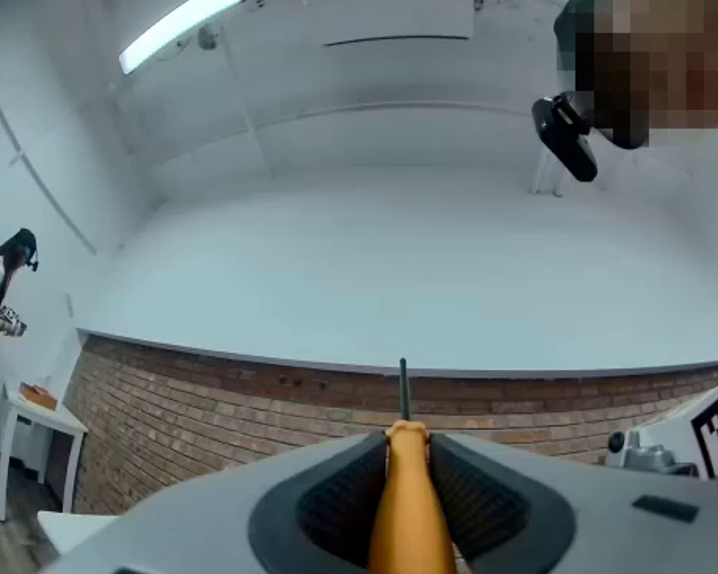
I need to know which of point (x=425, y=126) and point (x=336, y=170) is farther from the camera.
Comparing point (x=425, y=126) with point (x=336, y=170), the object at greater depth is point (x=336, y=170).

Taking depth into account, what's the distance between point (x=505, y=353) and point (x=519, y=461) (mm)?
In the real scene, point (x=505, y=353) and point (x=519, y=461) are separated by 855mm, point to point.

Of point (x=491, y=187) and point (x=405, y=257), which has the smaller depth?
Looking at point (x=491, y=187) and point (x=405, y=257), what sits nearer the lens is point (x=405, y=257).

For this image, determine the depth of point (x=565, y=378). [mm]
The camera is separated from point (x=565, y=378) by 717mm.

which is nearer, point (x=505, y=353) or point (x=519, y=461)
From the camera's viewpoint, the closer of point (x=505, y=353) and point (x=519, y=461) is point (x=519, y=461).

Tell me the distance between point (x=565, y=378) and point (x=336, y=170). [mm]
The straight-line distance between point (x=565, y=378) and point (x=336, y=170) is 2131mm.

